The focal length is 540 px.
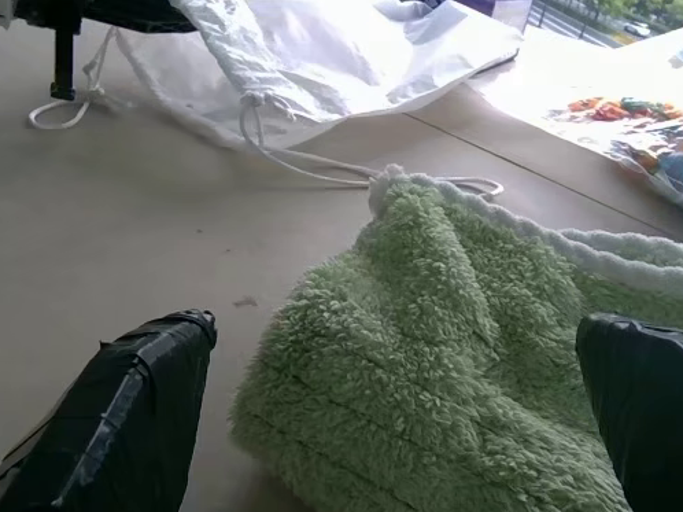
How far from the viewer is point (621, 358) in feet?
0.279

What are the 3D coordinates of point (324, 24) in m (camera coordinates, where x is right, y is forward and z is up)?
(-0.011, 0.352, 0.148)

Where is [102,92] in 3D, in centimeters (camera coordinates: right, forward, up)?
(-14.0, 31.8, 9.5)

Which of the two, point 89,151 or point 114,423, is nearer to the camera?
point 114,423

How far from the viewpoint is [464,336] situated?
13.0 centimetres

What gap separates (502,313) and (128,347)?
10.0cm

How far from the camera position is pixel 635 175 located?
34.8 centimetres

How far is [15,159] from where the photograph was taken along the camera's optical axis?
258mm

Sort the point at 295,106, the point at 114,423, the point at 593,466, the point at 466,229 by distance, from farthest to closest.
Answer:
the point at 295,106, the point at 466,229, the point at 593,466, the point at 114,423

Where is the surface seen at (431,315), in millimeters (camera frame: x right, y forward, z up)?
(22, 131, -14)

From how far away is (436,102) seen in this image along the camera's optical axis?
41.3 centimetres

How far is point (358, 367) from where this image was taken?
0.122m

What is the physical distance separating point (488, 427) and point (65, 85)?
29.0 cm

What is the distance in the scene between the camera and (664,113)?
0.372 m

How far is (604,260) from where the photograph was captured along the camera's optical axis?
0.157 meters

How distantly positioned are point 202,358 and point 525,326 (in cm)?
8.7

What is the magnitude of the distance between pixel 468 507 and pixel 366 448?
0.024m

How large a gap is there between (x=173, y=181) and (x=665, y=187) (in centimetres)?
28.0

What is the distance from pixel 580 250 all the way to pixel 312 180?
0.152 meters

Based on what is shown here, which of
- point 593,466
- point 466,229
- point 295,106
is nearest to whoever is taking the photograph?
point 593,466

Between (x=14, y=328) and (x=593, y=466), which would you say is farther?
(x=14, y=328)

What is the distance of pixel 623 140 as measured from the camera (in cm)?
35.9

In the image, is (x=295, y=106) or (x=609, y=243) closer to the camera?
(x=609, y=243)
